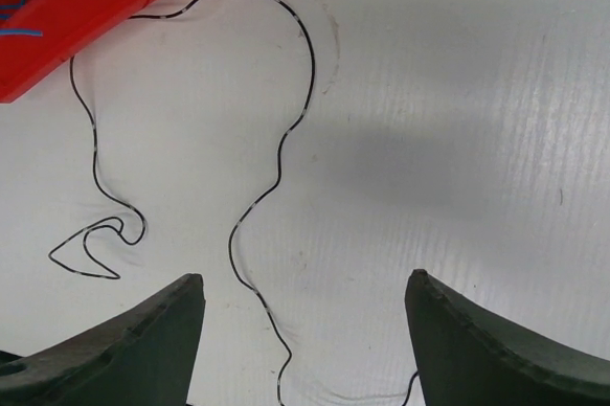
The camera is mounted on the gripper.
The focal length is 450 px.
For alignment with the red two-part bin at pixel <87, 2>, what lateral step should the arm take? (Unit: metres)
Measured left/right from the fingertips, the red two-part bin at pixel <87, 2> sits 0.102 metres to the left.
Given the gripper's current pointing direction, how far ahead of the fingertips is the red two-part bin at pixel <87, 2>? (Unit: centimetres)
Moving straight along its axis, the tool tip reaches the level of the red two-part bin at pixel <87, 2> after 13.3 centimetres.
